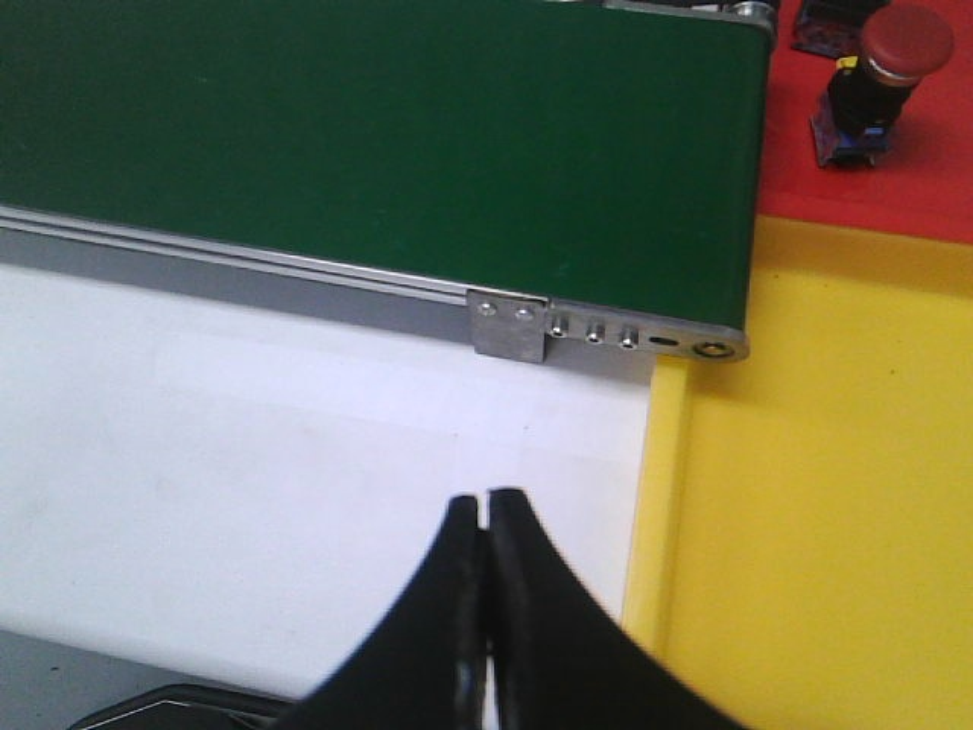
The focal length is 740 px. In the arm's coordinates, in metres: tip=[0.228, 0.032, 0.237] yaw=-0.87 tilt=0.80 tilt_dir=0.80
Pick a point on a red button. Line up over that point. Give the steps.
Red button: pixel (890, 63)
Spot straight below the gripper: (549, 639)
Offset right in the image ≈ 0.158 m
Offset up in the image ≈ 0.215 m
Image right, in the arm's axes = (cos(yaw), sin(yaw)) = (cos(-0.87), sin(-0.87)) = (0.645, -0.764)
Image up, in the arm's axes = (-sin(yaw), cos(yaw)) = (0.764, 0.645)
Move = offset right × image right + offset up × image up = 0.158 × (0.645, -0.764) + 0.215 × (0.764, 0.645) = (0.266, 0.018) m
Target = tip + move = (0.228, 0.032) + (0.266, 0.018) = (0.494, 0.050) m
Length of the move = √(0.266² + 0.018²) = 0.267 m
Lined up before moving (within 0.02 m)? 0.267 ≥ 0.02, so no
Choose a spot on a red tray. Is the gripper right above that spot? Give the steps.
Red tray: pixel (897, 189)
Spot straight below the gripper: (549, 639)
Offset right in the image ≈ 0.186 m
Offset up in the image ≈ 0.203 m
Image right, in the arm's axes = (cos(yaw), sin(yaw)) = (cos(-0.87), sin(-0.87)) = (0.645, -0.764)
Image up, in the arm's axes = (-sin(yaw), cos(yaw)) = (0.764, 0.645)
Move = offset right × image right + offset up × image up = 0.186 × (0.645, -0.764) + 0.203 × (0.764, 0.645) = (0.275, -0.011) m
Target = tip + move = (0.228, 0.032) + (0.275, -0.011) = (0.503, 0.021) m
Length of the move = √(0.275² + (-0.011)²) = 0.275 m
Lined up (within 0.02 m)? 0.275 ≥ 0.02, so no
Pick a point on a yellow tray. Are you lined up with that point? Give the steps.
Yellow tray: pixel (821, 504)
Spot straight below the gripper: (549, 639)
Offset right in the image ≈ 0.120 m
Offset up in the image ≈ 0.051 m
Image right, in the arm's axes = (cos(yaw), sin(yaw)) = (cos(-0.87), sin(-0.87)) = (0.645, -0.764)
Image up, in the arm's axes = (-sin(yaw), cos(yaw)) = (0.764, 0.645)
Move = offset right × image right + offset up × image up = 0.120 × (0.645, -0.764) + 0.051 × (0.764, 0.645) = (0.116, -0.059) m
Target = tip + move = (0.228, 0.032) + (0.116, -0.059) = (0.344, -0.027) m
Length of the move = √(0.116² + (-0.059)²) = 0.130 m
Lined up (within 0.02 m)? 0.130 ≥ 0.02, so no
